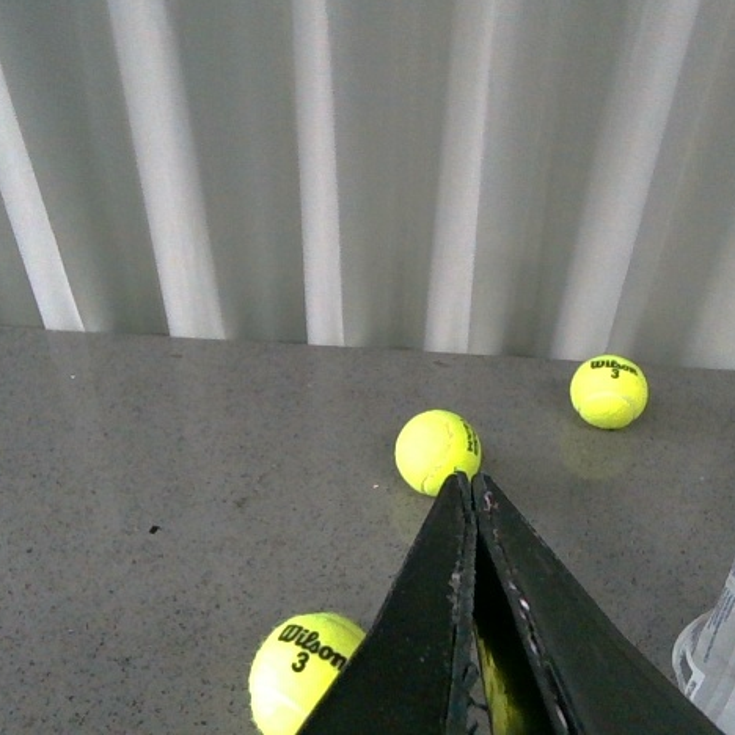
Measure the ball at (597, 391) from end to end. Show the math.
Physical size ≈ 6.9 cm
Edge pixels: (570, 391), (647, 391)
Size in the image = 647 − 570 = 77 px
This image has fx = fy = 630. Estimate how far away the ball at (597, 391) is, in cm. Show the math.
Depth = focal length × physical size ÷ size in the image = 630 × 6.9 ÷ 77 = 56.5 cm
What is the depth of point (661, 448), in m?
0.578
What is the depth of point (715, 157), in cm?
58.9
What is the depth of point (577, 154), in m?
0.590
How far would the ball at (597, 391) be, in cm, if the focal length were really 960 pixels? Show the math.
Depth = focal length × physical size ÷ size in the image = 960 × 6.9 ÷ 77 = 86.0 cm
